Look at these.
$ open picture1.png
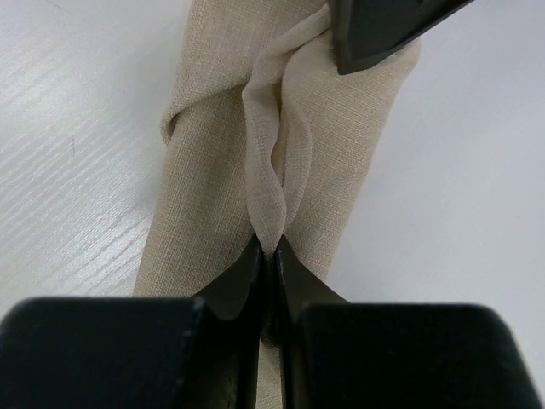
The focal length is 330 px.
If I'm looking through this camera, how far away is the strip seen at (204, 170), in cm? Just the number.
13.2
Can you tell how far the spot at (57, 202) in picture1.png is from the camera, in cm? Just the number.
13.2
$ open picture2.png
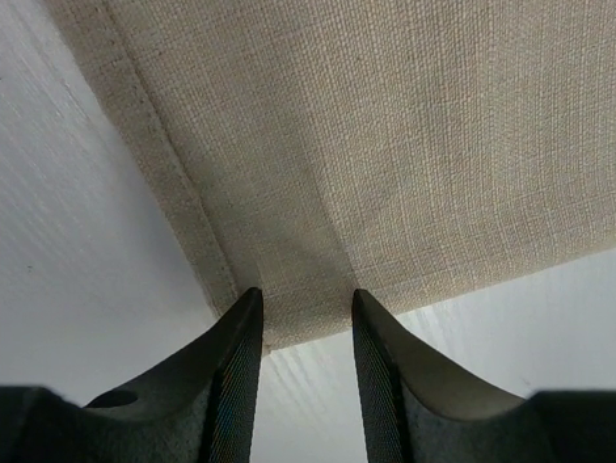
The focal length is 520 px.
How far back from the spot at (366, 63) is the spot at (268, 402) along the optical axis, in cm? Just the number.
7.1
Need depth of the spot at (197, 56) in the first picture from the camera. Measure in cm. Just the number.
12.6
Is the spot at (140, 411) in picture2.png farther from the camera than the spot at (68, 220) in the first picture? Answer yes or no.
No
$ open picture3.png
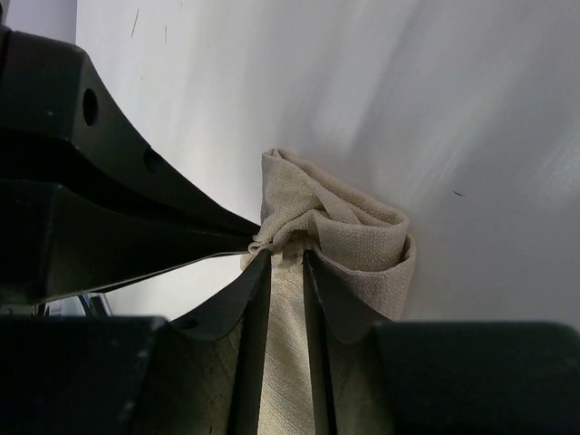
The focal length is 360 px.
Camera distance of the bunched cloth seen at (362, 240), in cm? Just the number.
11.8
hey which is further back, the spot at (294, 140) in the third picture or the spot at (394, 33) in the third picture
spot at (294, 140) in the third picture
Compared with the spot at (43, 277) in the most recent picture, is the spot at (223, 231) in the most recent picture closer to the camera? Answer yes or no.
No
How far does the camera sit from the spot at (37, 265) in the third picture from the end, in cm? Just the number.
13.3
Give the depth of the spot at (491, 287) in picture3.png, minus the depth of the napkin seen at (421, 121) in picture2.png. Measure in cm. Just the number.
-2.2
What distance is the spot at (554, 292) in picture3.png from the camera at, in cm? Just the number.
9.5
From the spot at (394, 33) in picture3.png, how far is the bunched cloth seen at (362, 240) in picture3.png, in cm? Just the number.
7.3
